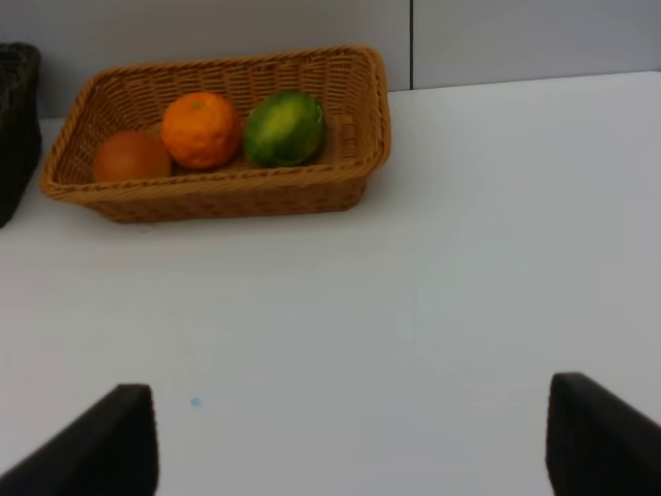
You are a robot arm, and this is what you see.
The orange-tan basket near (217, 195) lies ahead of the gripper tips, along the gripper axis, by 39.2 cm.
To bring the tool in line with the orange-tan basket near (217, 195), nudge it left.
